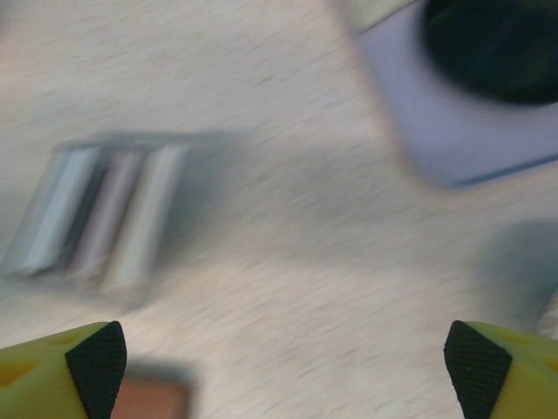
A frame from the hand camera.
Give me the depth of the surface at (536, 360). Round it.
about 0.07 meters

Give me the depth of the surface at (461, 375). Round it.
about 0.09 meters

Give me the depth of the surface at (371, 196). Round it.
about 0.27 meters

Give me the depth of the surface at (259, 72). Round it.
about 0.31 meters

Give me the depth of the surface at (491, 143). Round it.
about 0.28 meters

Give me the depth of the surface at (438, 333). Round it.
about 0.24 meters

